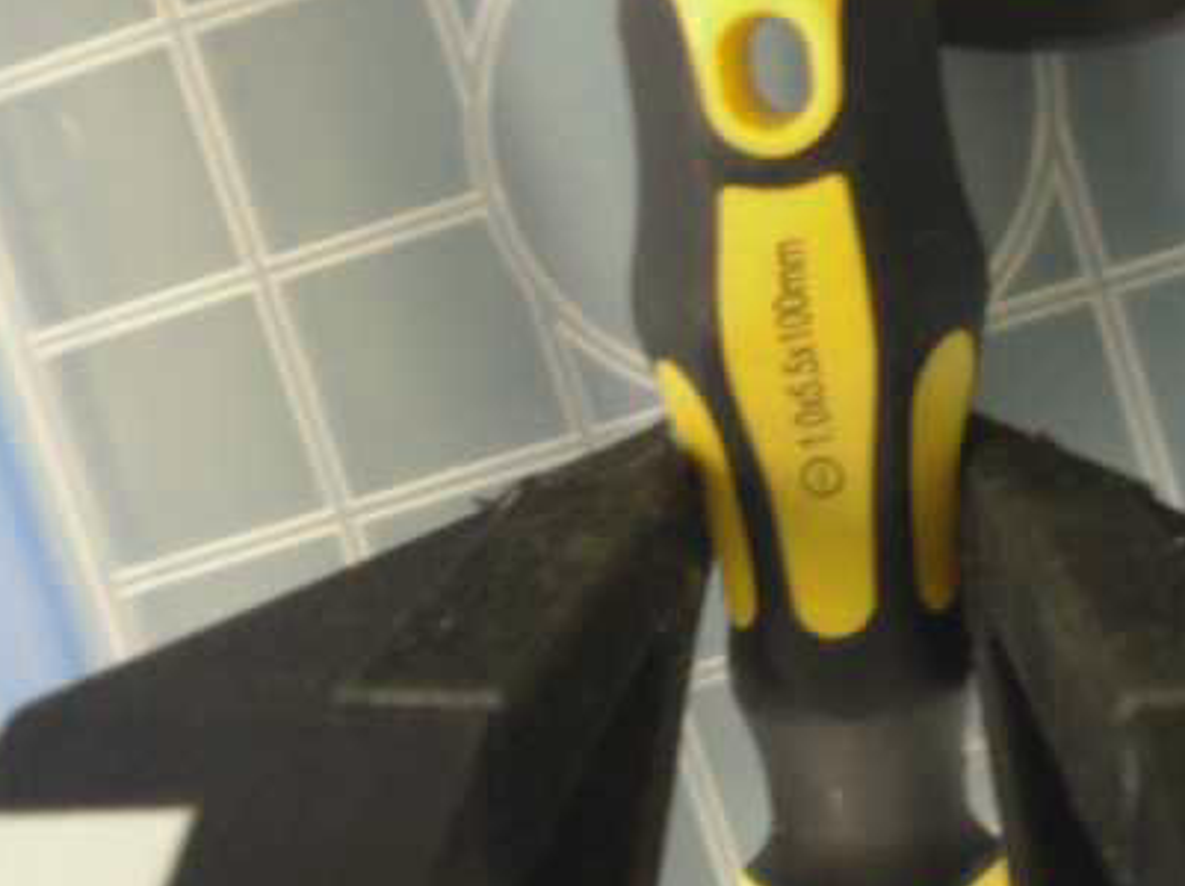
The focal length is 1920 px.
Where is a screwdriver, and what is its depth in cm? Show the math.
Pixel: (811, 258)
Edges: (681, 444), (962, 432)
Size in pixels = √((962 − 681)² + (444 − 432)²) = 281 px
Real size ≈ 1.9 cm
Depth = focal length × real size ÷ size in pixels = 1920 × 1.9 ÷ 281 = 13.0 cm
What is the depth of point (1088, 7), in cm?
16.8
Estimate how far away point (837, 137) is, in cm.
11.8
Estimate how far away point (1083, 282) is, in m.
0.176
